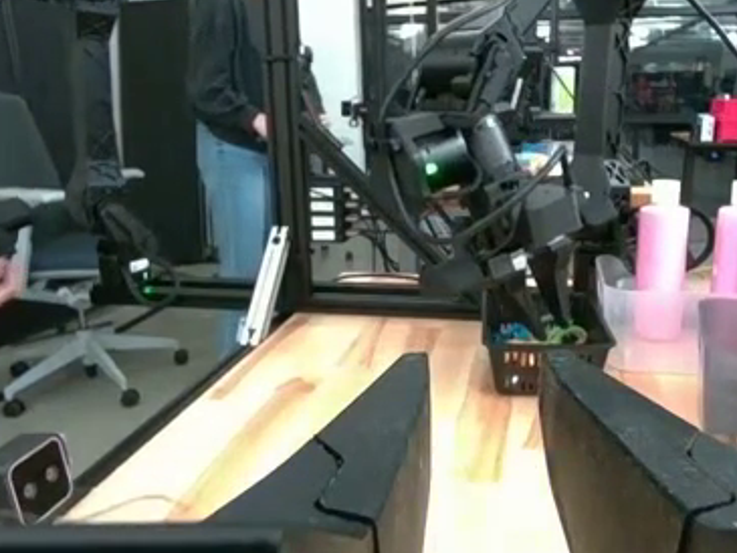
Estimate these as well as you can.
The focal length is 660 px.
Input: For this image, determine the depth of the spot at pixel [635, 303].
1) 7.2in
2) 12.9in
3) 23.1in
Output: 3
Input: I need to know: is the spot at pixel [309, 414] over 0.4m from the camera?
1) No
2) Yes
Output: 2
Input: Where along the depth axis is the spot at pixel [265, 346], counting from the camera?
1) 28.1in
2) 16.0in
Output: 1
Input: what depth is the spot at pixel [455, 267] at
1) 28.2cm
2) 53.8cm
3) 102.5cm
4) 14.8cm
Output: 2
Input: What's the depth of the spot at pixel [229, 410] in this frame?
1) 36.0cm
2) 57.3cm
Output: 2
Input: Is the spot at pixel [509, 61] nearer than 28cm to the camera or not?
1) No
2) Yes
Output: 1
